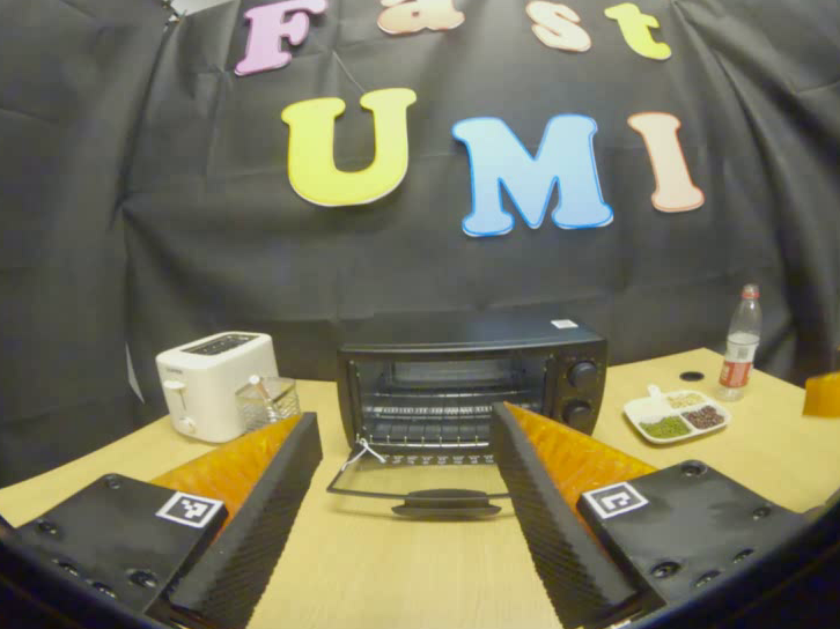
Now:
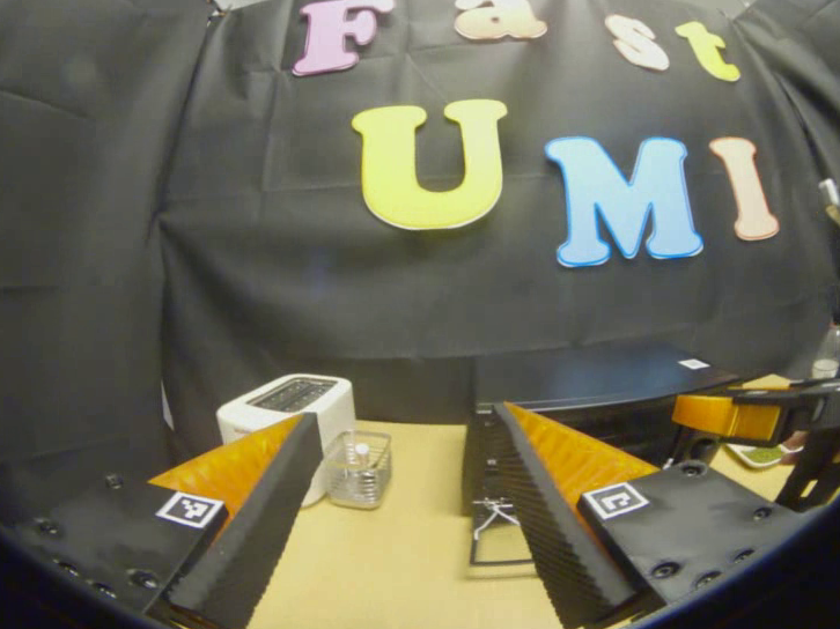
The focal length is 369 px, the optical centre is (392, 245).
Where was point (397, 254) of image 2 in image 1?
[319, 229]
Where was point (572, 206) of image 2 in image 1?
[476, 181]
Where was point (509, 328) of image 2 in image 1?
[417, 293]
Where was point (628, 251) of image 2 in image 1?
[533, 222]
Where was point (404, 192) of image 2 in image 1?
[323, 174]
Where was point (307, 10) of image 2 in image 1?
[250, 15]
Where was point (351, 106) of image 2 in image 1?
[282, 101]
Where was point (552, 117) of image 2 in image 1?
[462, 100]
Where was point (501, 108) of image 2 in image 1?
[411, 95]
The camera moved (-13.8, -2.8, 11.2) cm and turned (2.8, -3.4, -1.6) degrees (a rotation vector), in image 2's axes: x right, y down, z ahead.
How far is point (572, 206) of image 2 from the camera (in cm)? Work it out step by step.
Same point in image 1: (476, 181)
Lens distortion: too large to triangulate
Depth by eye: about 72.5 cm
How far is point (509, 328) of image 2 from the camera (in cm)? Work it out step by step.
Same point in image 1: (417, 293)
Lens distortion: too large to triangulate
Depth by eye: about 71.6 cm
